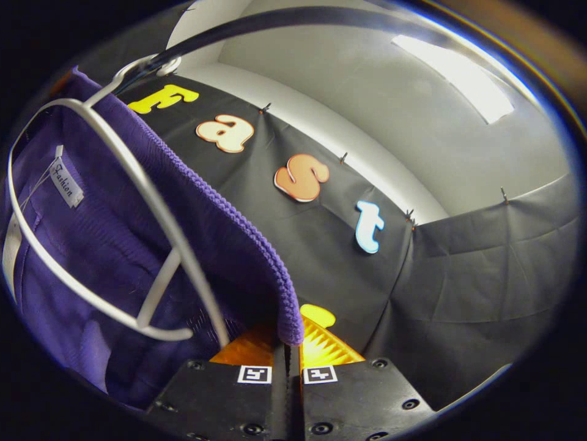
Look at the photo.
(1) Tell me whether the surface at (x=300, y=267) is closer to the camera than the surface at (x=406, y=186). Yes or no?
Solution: yes
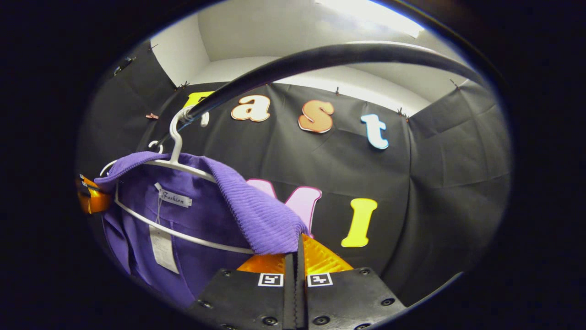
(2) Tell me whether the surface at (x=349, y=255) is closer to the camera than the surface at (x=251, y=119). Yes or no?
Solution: yes
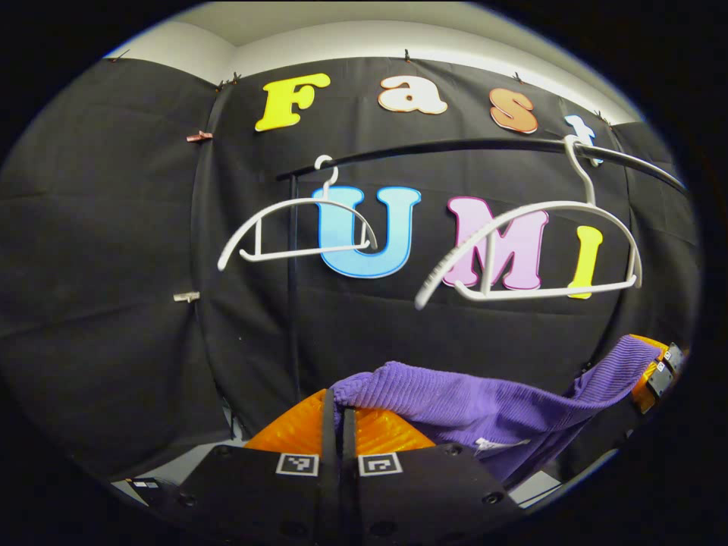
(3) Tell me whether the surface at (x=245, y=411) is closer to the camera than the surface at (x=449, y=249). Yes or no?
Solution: no
